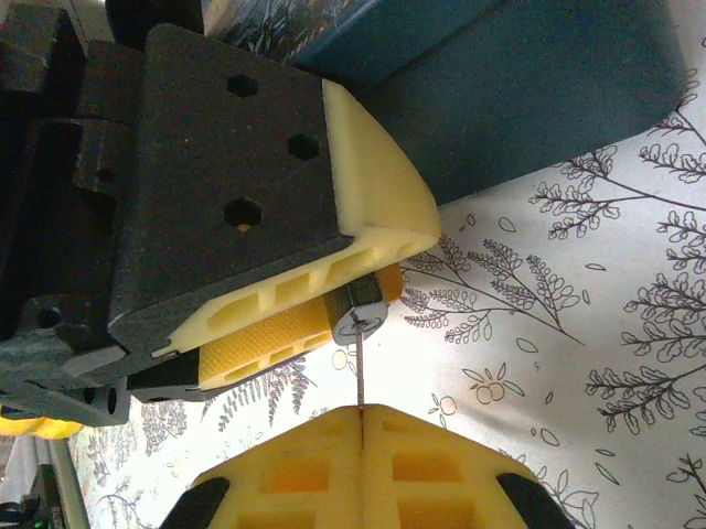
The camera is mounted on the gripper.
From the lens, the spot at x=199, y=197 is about 7 cm away.
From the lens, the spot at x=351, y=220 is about 7 cm away.
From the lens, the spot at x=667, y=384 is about 9 cm away.
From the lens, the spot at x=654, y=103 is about 10 cm away.
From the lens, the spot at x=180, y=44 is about 8 cm away.
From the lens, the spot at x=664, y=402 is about 9 cm away.
